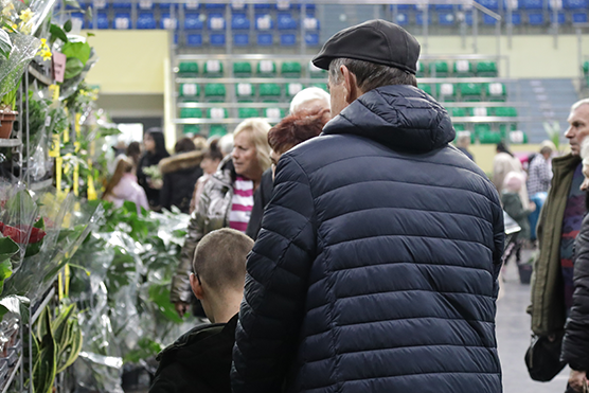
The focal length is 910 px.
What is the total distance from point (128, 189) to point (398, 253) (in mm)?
4716

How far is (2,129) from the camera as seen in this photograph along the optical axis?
93.3 inches

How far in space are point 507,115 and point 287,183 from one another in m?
12.5

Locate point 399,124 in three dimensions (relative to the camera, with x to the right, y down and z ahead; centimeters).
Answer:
(18, -12, 157)

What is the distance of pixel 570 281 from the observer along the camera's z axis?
303cm

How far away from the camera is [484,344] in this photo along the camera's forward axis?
1608 mm

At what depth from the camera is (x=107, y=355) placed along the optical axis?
13.3 feet

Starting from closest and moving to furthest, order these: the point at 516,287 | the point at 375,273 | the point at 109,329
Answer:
the point at 375,273 → the point at 109,329 → the point at 516,287

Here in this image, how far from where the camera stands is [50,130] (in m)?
3.13

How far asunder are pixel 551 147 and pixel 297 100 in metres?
8.38

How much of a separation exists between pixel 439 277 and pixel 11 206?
4.12 feet

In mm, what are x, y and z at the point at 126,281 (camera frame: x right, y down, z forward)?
(-769, 388, 4203)

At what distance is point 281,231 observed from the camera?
1.54m

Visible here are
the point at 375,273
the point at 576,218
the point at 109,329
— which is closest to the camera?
the point at 375,273

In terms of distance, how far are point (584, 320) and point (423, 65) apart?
11810mm

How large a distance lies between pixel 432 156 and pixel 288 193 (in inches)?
10.9

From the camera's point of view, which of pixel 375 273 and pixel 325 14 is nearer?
pixel 375 273

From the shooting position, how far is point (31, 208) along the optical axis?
7.84 ft

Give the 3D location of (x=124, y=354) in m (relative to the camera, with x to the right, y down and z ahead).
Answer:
(-0.82, 0.76, 4.41)

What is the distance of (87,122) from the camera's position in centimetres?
443

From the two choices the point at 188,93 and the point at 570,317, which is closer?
the point at 570,317

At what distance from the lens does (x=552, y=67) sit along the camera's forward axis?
15.1 metres

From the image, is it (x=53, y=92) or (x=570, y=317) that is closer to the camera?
(x=570, y=317)
